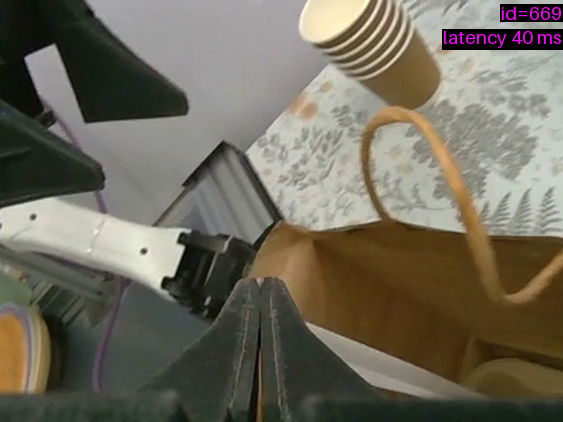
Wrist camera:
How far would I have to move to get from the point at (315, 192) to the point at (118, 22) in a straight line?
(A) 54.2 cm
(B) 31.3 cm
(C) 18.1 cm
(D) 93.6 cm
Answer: (B)
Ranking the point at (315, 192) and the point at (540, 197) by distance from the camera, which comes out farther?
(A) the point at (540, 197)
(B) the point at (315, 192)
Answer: (B)
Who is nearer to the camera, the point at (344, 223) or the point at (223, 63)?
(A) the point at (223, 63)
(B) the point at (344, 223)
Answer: (B)
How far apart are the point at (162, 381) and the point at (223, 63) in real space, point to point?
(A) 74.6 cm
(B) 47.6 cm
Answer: (A)
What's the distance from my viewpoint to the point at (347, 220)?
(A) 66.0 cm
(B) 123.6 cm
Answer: (A)
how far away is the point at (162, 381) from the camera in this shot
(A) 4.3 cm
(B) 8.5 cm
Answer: (B)
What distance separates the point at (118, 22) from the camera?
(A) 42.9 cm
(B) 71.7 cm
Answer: (B)
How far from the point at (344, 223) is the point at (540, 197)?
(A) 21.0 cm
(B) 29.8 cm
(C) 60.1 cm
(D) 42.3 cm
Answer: (A)
